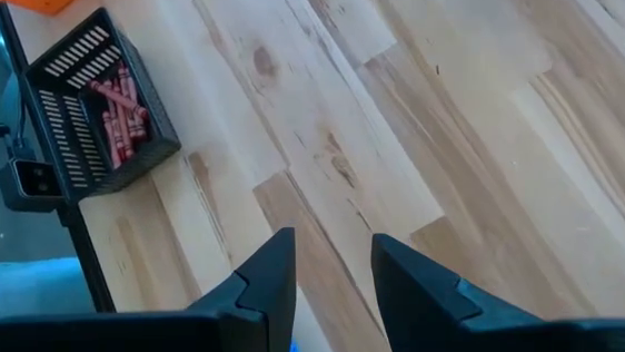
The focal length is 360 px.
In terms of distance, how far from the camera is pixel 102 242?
36.5cm

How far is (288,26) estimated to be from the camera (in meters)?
0.341

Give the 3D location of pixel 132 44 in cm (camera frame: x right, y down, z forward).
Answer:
(-19.5, -14.3, 39.0)

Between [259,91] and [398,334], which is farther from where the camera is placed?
[259,91]

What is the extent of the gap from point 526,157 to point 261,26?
0.849ft

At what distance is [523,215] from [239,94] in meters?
0.262

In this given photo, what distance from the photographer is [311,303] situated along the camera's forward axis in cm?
29.8

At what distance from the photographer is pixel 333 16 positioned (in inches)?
13.01

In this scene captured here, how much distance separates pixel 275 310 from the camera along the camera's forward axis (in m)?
0.066

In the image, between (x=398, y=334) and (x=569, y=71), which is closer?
(x=398, y=334)

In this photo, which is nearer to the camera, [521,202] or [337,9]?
[521,202]

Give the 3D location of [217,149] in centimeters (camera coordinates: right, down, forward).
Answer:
(-9.1, -2.5, 34.3)

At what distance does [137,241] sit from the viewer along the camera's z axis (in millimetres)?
354

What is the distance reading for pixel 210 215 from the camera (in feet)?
1.101

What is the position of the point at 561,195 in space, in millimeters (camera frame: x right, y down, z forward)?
(180, 14, 260)

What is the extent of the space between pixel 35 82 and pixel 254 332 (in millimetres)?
421

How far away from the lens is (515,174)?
0.271m

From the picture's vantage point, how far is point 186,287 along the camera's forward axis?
332mm

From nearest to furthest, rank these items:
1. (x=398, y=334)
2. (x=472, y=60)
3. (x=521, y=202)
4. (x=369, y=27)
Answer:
1. (x=398, y=334)
2. (x=521, y=202)
3. (x=472, y=60)
4. (x=369, y=27)

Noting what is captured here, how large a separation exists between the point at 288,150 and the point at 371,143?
0.243 ft

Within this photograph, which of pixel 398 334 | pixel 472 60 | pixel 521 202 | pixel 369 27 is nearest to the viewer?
pixel 398 334

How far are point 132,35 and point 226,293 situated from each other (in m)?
0.412

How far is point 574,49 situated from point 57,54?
0.454 m
